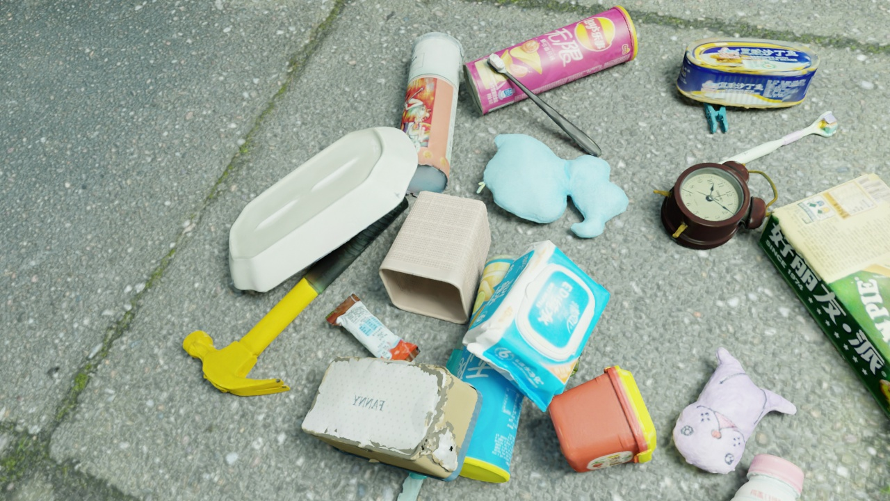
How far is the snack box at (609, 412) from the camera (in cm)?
57.0
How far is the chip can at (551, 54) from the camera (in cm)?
81.4
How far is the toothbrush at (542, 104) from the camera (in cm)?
76.8
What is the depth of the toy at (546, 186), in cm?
73.3
